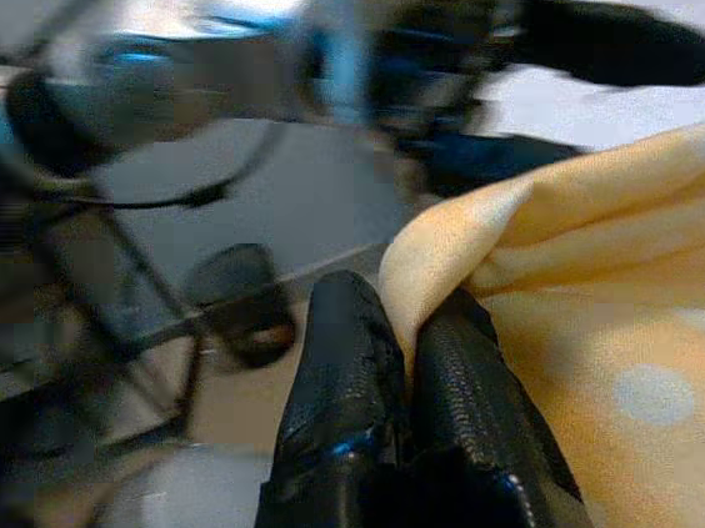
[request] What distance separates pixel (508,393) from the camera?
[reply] 6.4 cm
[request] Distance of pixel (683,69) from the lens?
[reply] 19.8 cm
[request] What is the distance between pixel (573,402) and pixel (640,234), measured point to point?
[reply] 3.3 cm
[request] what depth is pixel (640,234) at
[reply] 9.0 cm
